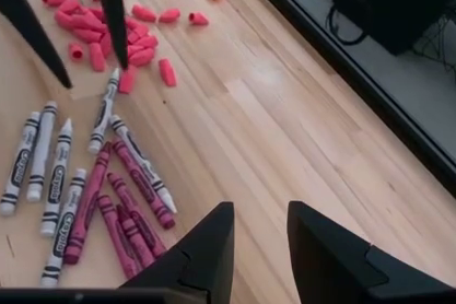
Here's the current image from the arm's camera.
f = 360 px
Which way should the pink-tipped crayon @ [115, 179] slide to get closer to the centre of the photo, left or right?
right
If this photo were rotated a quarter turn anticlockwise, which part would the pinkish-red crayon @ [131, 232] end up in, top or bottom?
bottom
